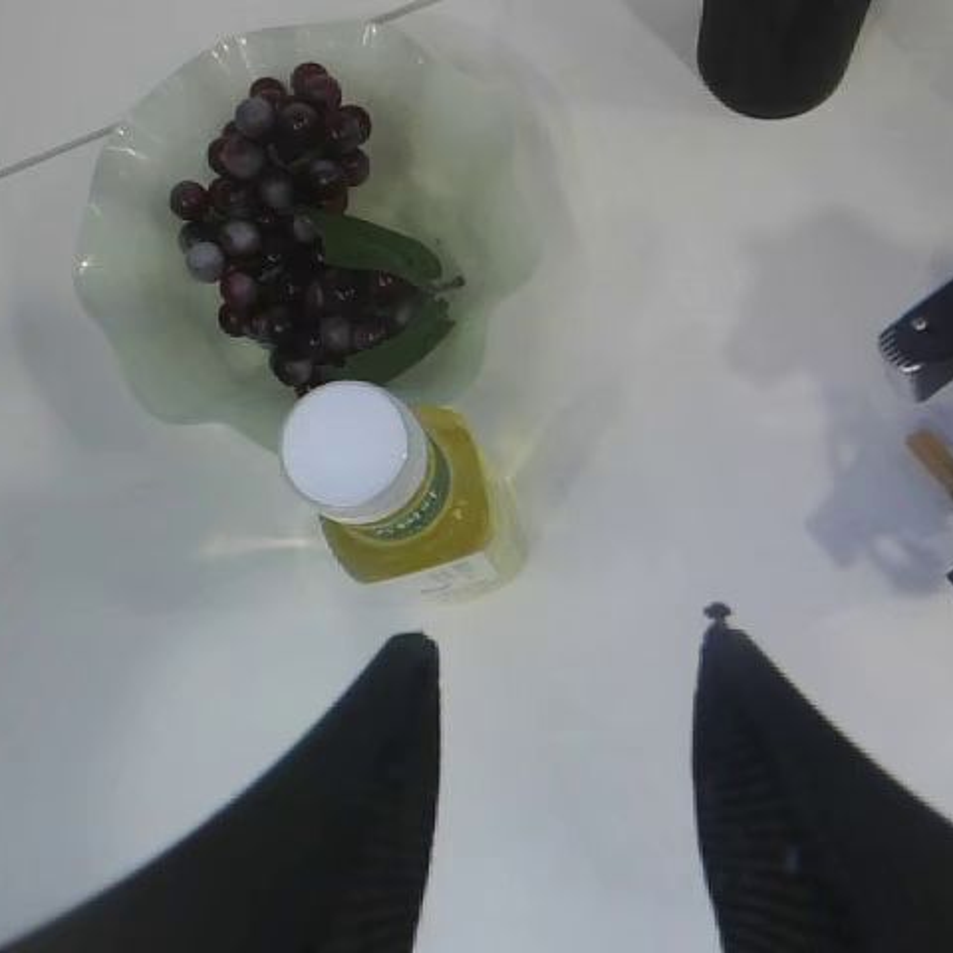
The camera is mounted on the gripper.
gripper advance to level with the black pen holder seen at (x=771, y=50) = 0.405 m.
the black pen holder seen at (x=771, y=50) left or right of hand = Right.
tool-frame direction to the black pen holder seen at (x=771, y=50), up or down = Up.
